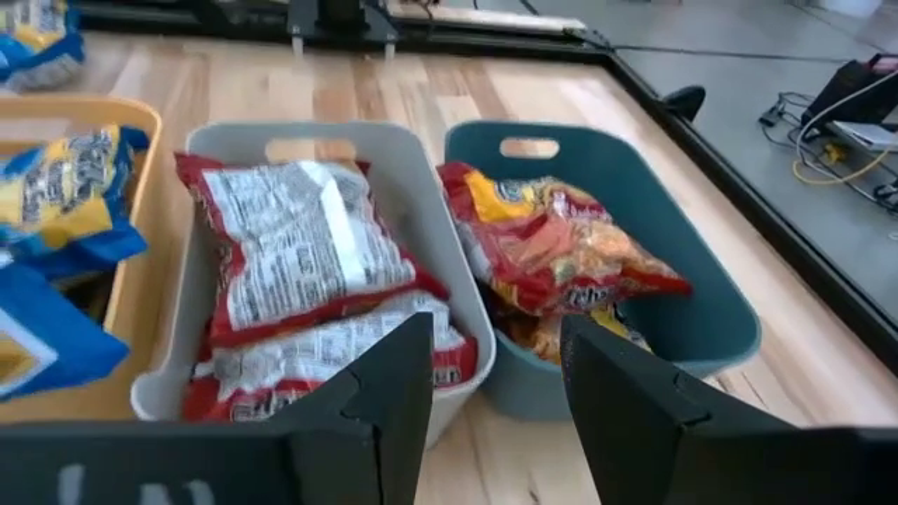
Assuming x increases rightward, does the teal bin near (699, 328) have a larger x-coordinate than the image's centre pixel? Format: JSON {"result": "yes"}
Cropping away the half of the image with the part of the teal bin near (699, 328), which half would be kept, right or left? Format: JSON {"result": "left"}
